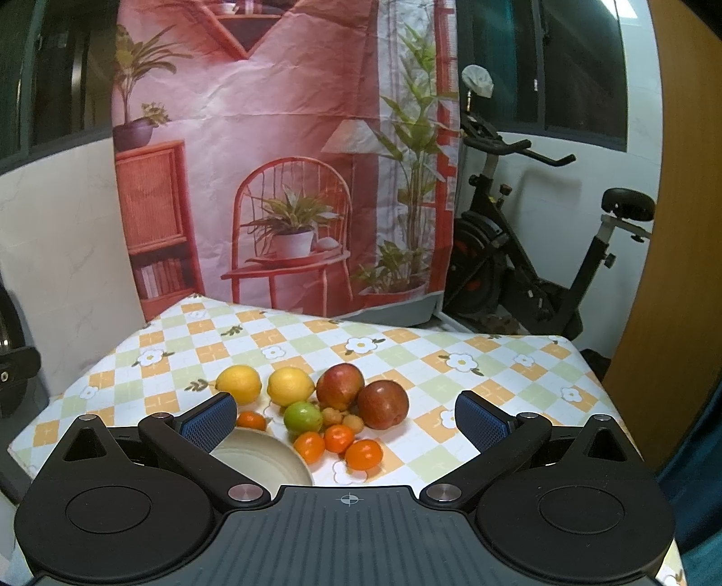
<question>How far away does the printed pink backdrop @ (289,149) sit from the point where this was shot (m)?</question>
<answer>0.929</answer>
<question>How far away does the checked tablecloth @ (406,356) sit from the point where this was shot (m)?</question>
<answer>0.565</answer>
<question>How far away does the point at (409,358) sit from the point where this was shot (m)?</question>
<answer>0.561</answer>
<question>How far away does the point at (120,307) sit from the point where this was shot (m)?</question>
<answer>1.112</answer>
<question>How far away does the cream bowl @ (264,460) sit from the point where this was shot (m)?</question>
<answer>0.361</answer>
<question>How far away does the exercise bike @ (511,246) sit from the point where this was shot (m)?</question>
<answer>1.238</answer>
